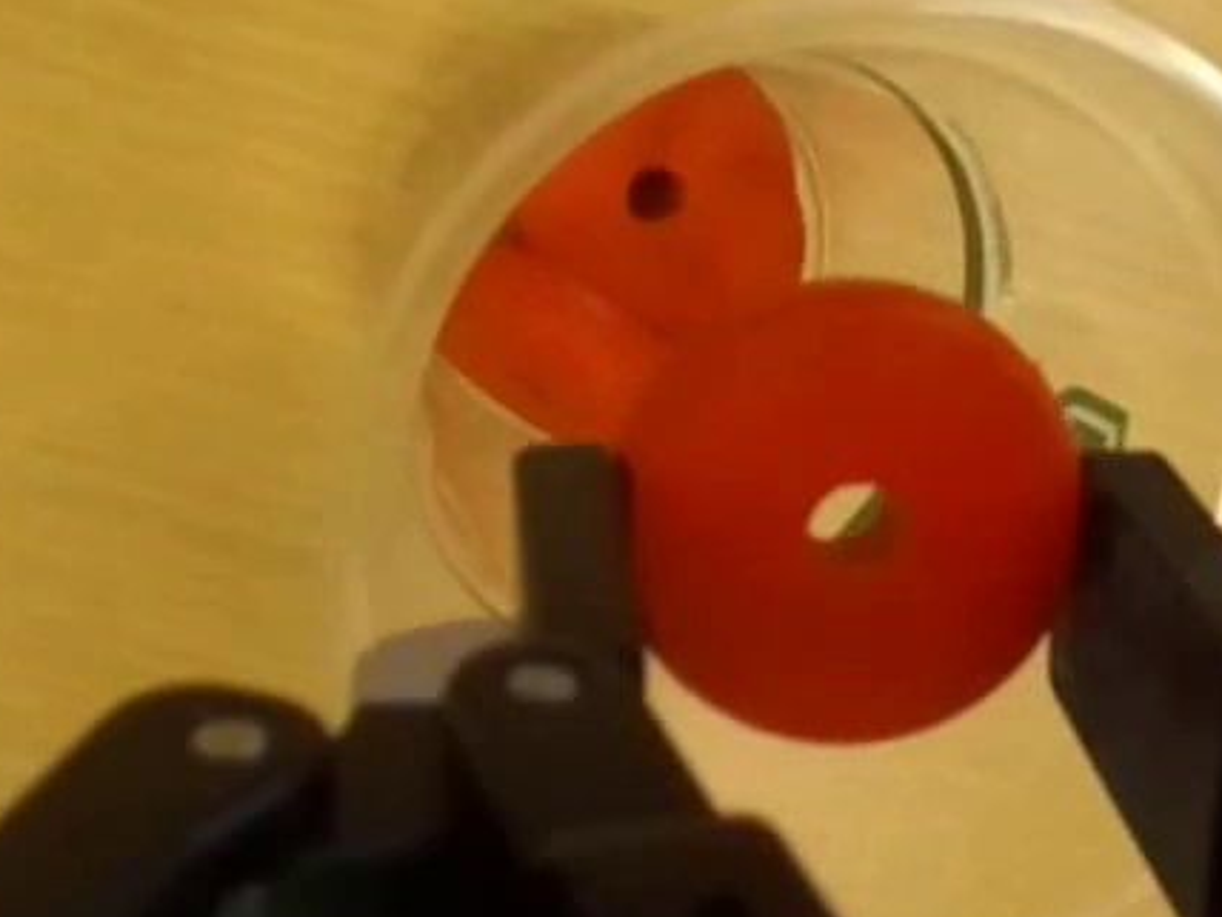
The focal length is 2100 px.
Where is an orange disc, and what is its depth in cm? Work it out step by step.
Pixel: (846, 624)
Edge pixels: (830, 282), (883, 739)
Size in pixels = √((883 − 830)² + (739 − 282)²) = 460 px
Actual size ≈ 3.6 cm
Distance from the camera = focal length × actual size / size in pixels = 2100 × 3.6 / 460 = 16.4 cm
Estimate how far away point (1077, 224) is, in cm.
28.9
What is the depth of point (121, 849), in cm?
10.8
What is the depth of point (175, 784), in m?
0.114
